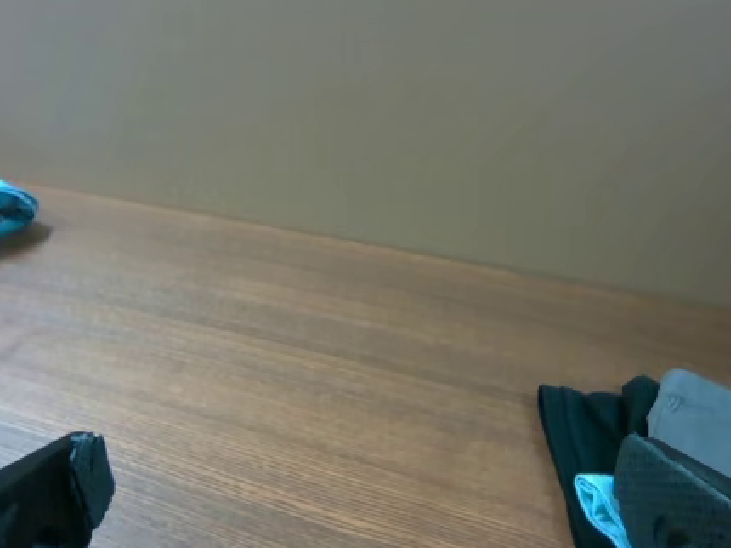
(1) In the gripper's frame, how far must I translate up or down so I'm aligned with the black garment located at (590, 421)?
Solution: Down 184 mm.
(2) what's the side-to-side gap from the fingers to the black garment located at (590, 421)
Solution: Right 153 mm.
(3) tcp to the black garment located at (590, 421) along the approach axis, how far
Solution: 223 mm.
